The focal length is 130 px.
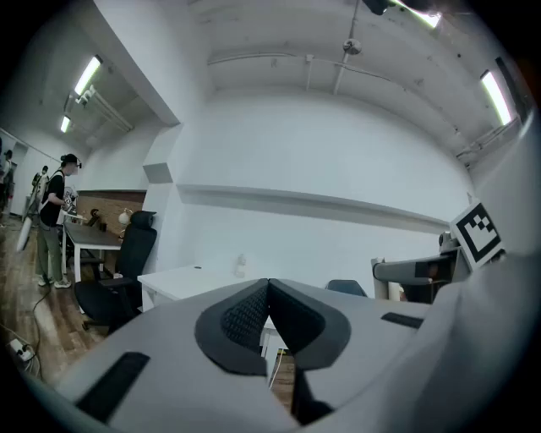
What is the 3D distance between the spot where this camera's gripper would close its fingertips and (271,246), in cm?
93.4

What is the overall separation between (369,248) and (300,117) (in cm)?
142.6

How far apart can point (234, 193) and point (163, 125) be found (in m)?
1.212

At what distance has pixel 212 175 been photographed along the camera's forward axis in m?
1.009

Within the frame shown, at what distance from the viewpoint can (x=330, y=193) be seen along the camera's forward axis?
92.2 cm

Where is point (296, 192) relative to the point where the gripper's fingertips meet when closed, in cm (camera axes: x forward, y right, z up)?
(84.4, 19.8, 24.3)

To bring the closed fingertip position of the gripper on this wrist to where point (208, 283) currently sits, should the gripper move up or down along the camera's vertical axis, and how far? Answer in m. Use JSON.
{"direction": "down", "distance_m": 0.357}

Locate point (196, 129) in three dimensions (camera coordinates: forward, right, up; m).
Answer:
(1.144, -0.811, 0.975)

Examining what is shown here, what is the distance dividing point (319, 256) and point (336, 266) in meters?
0.179

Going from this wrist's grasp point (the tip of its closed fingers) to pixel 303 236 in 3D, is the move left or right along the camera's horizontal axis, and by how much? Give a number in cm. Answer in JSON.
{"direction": "right", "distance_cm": 26.9}

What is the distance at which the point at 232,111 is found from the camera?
1167 mm

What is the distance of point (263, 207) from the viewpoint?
3.561ft

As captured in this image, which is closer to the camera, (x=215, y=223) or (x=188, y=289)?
(x=188, y=289)

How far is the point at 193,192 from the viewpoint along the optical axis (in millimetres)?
1155

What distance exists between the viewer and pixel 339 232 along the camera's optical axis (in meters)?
1.009

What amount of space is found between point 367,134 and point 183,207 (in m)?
2.073

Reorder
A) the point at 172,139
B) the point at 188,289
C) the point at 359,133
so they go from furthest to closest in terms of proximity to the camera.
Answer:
1. the point at 359,133
2. the point at 172,139
3. the point at 188,289

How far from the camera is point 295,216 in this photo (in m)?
1.056

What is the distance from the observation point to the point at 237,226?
1070 millimetres

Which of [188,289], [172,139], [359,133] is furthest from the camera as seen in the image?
[359,133]

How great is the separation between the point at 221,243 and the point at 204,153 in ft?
2.813

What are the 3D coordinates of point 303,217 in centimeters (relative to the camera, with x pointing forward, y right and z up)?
(105.0, 29.0, -0.5)

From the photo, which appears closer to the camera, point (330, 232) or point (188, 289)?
point (188, 289)

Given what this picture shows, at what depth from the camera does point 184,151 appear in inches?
41.25

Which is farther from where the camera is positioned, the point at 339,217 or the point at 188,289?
the point at 339,217

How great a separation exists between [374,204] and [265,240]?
3.225 ft

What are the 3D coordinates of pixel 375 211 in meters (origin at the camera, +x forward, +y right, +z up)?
(1.010, 1.014, 0.059)
